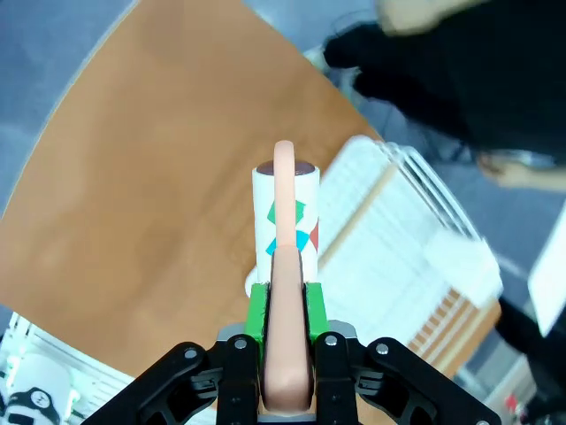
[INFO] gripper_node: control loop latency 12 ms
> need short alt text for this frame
Robot gripper holding a pinkish object over a table
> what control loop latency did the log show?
12 ms
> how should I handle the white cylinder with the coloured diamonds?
Grip the sides gently, keep it upright.
> The spot at pixel (19, 97) closer than the point at (286, 207)? Reply YES or NO.
NO.
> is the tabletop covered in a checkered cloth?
No, the tabletop is plain brown.
